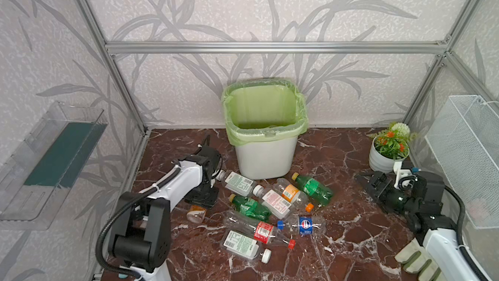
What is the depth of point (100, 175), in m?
0.980
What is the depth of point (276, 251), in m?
0.884
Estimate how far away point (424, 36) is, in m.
0.966
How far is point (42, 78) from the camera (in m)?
0.722
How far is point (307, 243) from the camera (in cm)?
90.1
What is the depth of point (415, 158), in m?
1.184
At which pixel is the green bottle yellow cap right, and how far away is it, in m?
(319, 194), 0.965 m
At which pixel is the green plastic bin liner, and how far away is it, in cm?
(254, 110), 104.4 cm
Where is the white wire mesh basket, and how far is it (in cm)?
(492, 187), 78.9 cm
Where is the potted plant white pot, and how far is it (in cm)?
(391, 144), 95.2 cm
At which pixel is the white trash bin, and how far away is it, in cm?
(264, 159), 101.1 cm
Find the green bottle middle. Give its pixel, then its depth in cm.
(249, 208), 94.1 cm
